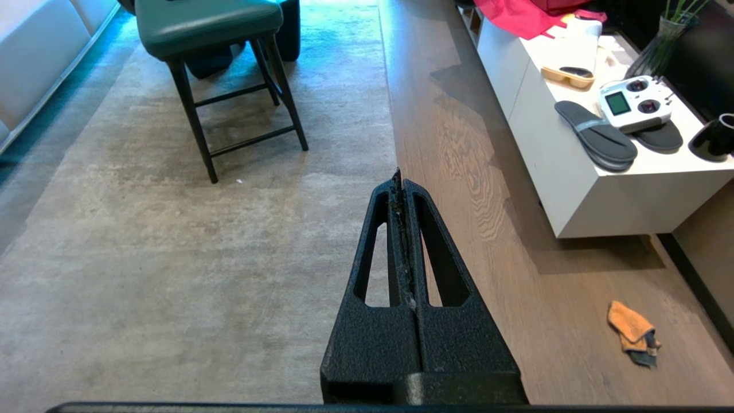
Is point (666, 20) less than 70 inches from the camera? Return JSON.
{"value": true}
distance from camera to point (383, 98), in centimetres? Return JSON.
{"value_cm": 184.5}
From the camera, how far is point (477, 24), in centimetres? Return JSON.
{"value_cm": 208.1}
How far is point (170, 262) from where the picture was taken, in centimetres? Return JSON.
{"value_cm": 130.2}
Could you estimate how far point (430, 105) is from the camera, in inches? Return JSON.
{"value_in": 71.1}
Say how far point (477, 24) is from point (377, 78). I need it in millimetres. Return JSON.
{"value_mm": 686}
